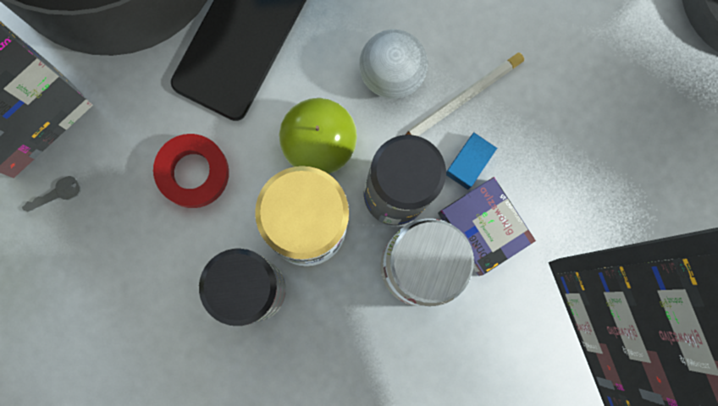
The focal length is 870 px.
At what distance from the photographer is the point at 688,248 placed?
371mm

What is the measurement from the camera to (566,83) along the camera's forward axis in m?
0.754

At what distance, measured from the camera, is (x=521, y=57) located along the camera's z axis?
0.746m

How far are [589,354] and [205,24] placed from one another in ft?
1.354

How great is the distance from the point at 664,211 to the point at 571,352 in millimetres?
145

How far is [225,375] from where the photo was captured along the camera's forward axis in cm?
71.7

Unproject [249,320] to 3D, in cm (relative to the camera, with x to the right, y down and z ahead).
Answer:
(-7.4, 8.0, 59.2)

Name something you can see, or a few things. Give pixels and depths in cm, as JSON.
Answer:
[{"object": "ball", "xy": [393, 63], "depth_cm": 69.4}, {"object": "block", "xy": [471, 161], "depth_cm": 72.4}, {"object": "key", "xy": [58, 192], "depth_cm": 72.6}, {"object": "can", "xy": [404, 179], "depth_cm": 60.4}]

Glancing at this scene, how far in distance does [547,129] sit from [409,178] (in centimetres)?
19.7

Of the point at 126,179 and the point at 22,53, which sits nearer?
the point at 22,53

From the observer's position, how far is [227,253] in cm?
59.6

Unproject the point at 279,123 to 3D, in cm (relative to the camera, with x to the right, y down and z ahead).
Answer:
(-6.7, -6.7, 74.2)

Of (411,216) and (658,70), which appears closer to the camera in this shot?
(411,216)

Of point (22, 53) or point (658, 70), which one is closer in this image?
point (22, 53)

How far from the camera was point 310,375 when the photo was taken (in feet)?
2.359

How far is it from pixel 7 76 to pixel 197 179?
0.628 ft

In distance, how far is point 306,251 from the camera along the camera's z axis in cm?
60.9

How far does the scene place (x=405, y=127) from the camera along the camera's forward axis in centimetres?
74.5
